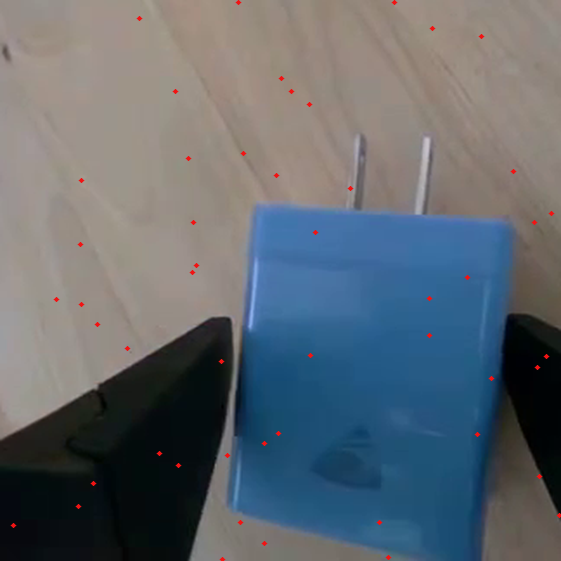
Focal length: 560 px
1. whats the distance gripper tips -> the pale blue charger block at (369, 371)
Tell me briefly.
Around 0.020 m, I'd say.
